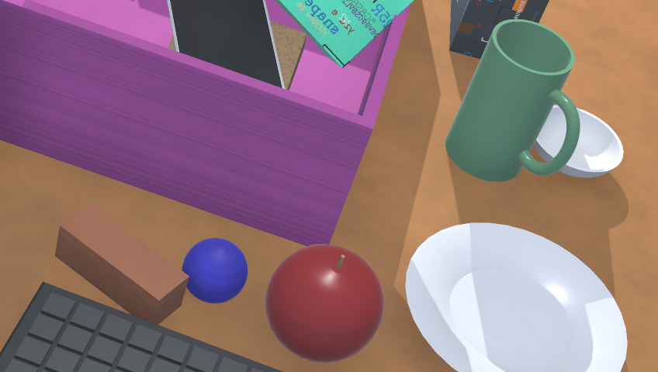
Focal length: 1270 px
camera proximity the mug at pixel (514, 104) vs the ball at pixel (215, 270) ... the ball
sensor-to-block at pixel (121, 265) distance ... 31.6 inches
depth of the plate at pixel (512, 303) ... 35.6 inches
